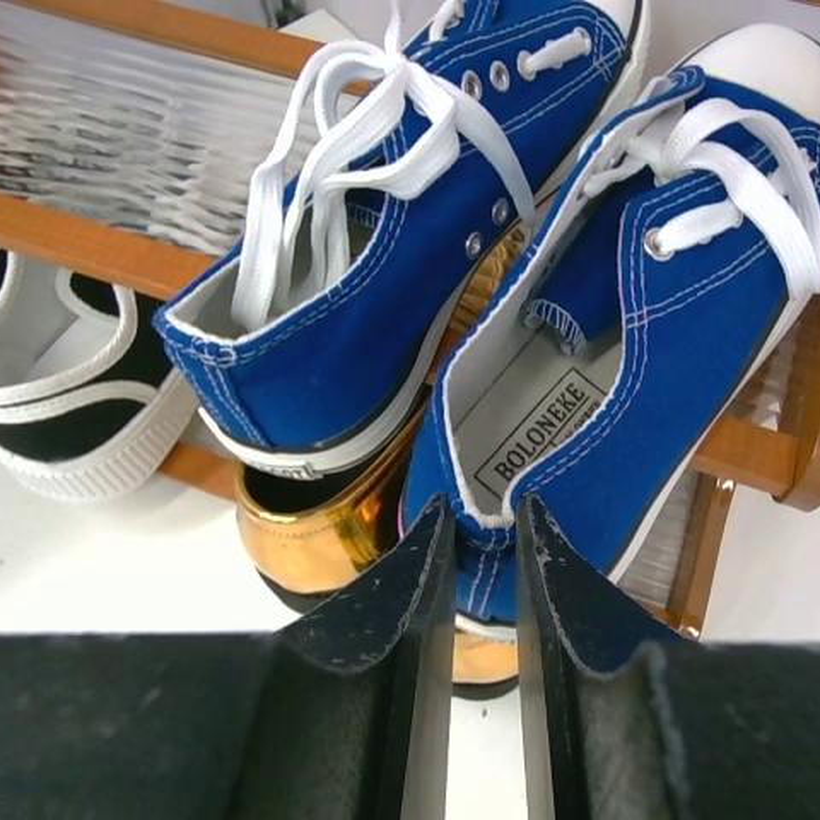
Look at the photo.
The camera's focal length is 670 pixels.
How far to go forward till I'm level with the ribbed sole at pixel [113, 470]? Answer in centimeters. About 10.9 cm along the axis.
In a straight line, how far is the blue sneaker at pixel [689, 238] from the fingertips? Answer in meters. 0.096 m in a straight line.
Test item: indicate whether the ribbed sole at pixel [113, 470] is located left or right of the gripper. That's left.
